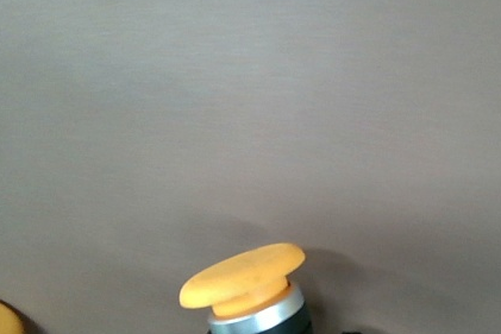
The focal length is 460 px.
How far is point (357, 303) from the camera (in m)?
0.17
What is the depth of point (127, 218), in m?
0.18
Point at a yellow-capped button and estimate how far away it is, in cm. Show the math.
Pixel: (243, 284)
Edges: (190, 307), (304, 258)
Size in pixels = √((304 - 190)² + (307 - 258)²) = 124 px
Physical size ≈ 3.5 cm
Depth = focal length · physical size / size in pixels = 460 · 3.5 / 124 = 13.0 cm
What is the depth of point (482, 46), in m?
0.16
